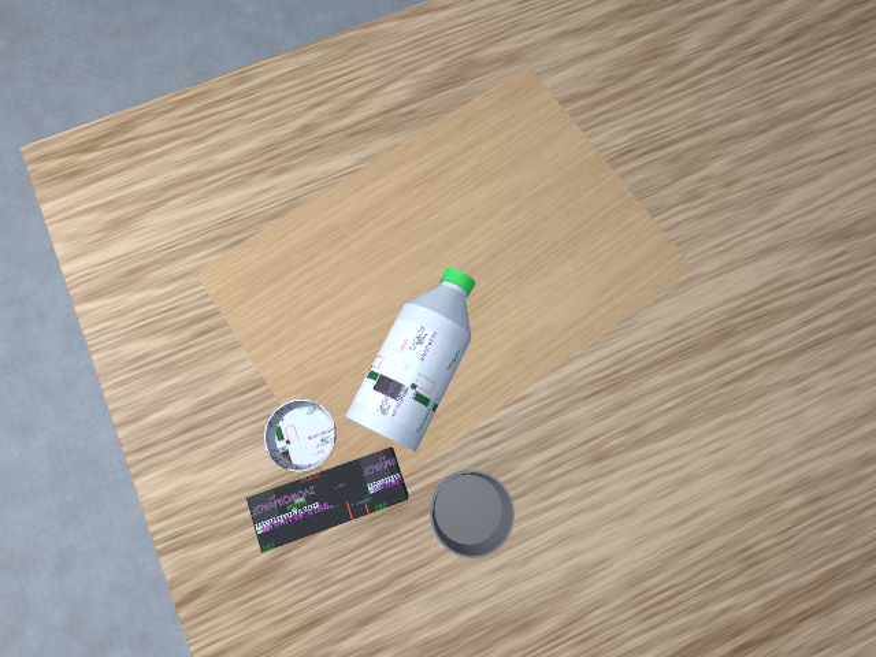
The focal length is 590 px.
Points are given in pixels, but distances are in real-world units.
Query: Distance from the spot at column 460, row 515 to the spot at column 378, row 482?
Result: 9.0 centimeters.
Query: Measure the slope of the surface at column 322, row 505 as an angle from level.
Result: 0 degrees.
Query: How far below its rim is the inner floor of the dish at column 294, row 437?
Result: 2.1 centimeters.
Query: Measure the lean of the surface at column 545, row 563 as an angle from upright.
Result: 90 degrees.
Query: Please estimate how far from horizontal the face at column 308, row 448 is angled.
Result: 0 degrees.
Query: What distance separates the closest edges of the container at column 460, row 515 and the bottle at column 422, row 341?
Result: 3.4 centimeters.
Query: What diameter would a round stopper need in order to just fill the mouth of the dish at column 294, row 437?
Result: 6.0 centimeters.
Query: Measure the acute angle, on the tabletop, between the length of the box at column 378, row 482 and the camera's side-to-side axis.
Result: 19 degrees.
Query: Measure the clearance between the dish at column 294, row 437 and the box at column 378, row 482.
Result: 0.6 centimeters.
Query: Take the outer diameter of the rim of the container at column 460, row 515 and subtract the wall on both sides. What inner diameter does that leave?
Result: 6.6 centimeters.
